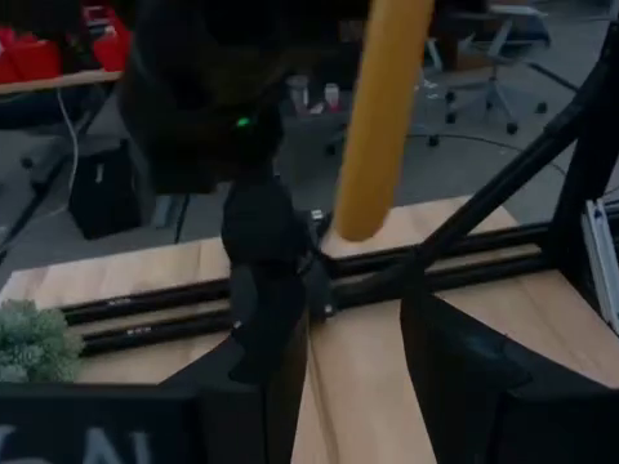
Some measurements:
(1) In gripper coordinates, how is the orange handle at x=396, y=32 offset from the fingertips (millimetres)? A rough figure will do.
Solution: Right 2 mm, up 64 mm, back 17 mm.
